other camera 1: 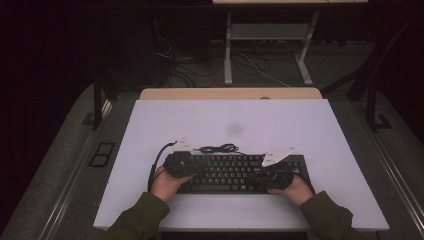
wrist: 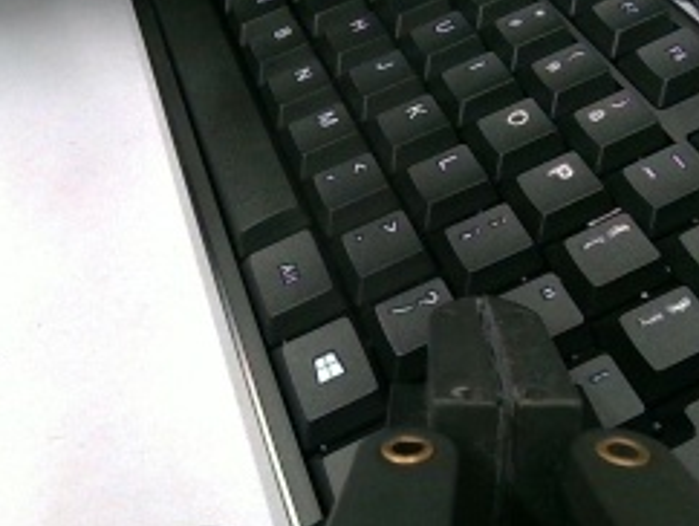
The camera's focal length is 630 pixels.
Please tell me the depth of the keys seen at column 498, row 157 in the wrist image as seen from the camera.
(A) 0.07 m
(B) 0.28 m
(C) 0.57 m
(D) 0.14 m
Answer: D
